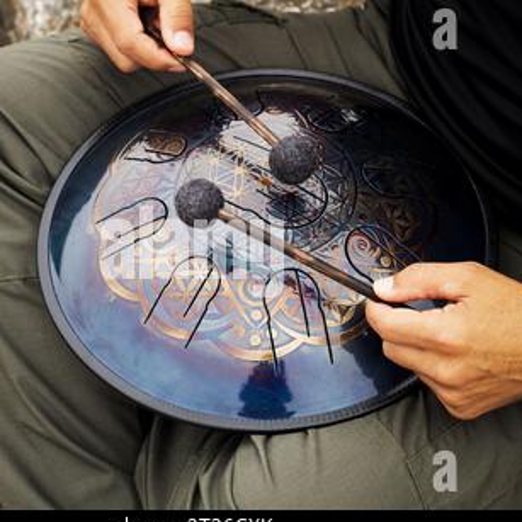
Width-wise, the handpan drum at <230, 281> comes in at 39.5 centimetres.
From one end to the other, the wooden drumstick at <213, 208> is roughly 21.7 centimetres.
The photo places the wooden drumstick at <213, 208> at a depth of 106.9 centimetres.
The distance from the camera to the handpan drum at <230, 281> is 111.5 centimetres.
